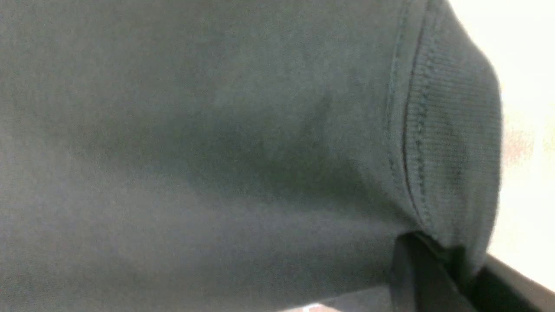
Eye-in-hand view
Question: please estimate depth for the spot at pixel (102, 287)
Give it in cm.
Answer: About 14.4 cm

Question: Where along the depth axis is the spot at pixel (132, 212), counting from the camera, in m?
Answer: About 0.139 m

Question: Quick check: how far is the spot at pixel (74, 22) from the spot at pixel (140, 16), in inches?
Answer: About 0.9 in

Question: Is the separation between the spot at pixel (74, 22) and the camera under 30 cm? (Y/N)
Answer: Y

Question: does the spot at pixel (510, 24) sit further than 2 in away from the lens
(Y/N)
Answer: Y

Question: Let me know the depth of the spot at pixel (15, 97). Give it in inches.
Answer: About 5.3 in

